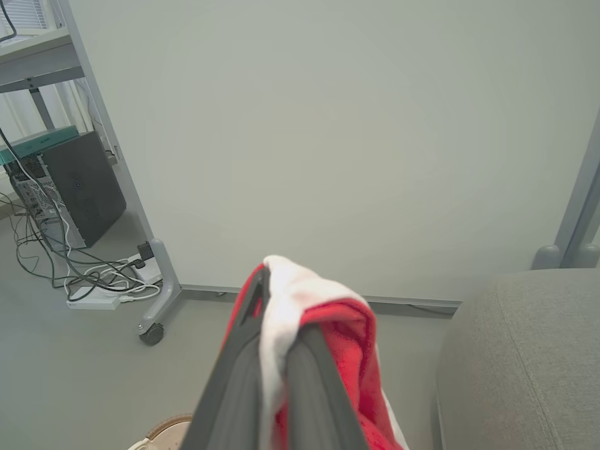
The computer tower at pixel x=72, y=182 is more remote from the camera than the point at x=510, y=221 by 68.5 cm.
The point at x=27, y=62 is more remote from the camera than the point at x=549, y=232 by 15.3 cm.
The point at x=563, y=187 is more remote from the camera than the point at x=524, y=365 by 29.9 cm.
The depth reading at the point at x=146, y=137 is 70.9 cm.
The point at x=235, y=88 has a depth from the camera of 62.7 cm.
